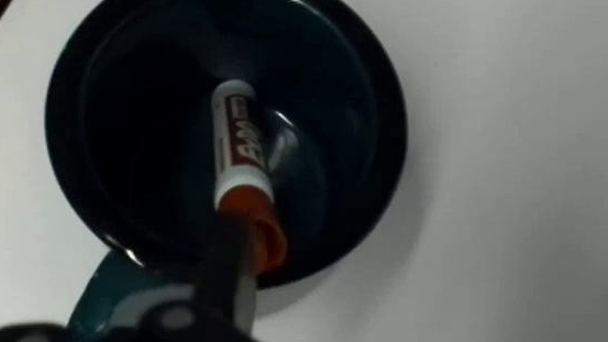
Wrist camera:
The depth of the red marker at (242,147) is 0.244m.
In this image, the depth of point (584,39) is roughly 0.362m.
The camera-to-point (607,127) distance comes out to 0.349m.
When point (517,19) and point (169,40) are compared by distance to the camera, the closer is point (169,40).
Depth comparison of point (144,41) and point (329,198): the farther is point (329,198).
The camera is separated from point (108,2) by 0.239m.
